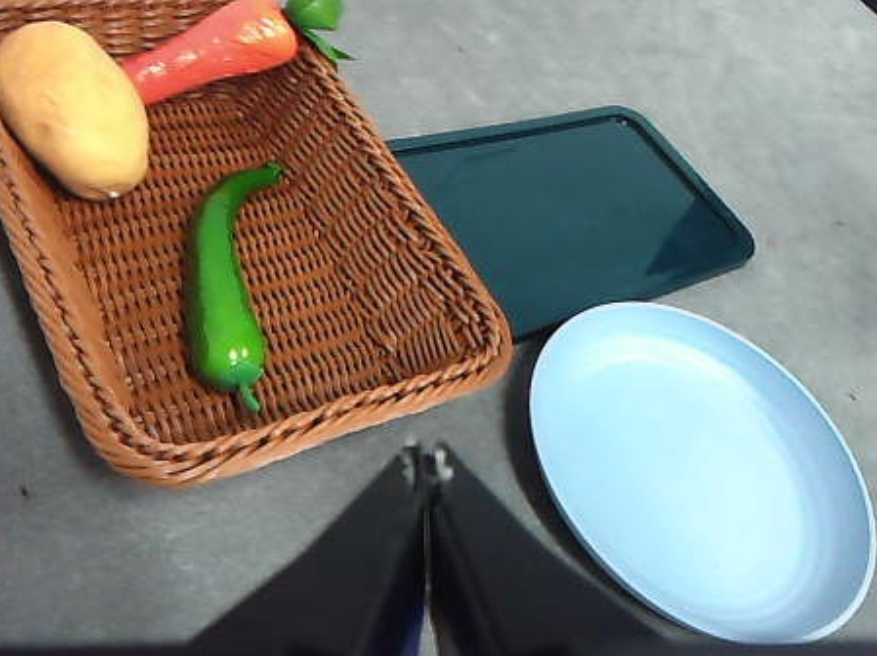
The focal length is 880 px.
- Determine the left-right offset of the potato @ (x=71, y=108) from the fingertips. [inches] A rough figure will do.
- Left 6 inches.
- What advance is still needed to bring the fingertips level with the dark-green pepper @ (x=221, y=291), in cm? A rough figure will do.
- 27 centimeters.
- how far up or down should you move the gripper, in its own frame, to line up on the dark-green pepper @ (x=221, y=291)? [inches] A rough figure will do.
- Down 3 inches.
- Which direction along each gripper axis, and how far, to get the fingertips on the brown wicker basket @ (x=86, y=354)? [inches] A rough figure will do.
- Left 5 inches; down 3 inches; forward 8 inches.
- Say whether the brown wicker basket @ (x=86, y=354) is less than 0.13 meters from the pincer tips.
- No.
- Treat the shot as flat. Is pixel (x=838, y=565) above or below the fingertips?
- Below.
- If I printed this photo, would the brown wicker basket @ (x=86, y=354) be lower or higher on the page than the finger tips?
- Higher.
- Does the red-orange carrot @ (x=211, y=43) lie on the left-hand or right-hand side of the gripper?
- Left.
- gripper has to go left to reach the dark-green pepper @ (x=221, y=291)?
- Yes.
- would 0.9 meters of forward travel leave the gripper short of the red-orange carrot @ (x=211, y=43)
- No.
